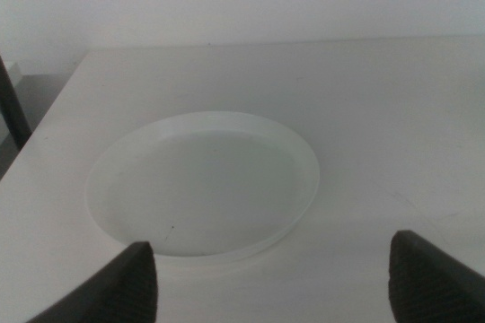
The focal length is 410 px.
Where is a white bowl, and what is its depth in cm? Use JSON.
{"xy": [204, 182], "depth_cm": 34.8}
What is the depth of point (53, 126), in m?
0.432
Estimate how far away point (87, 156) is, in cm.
39.0
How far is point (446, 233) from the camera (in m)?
0.298
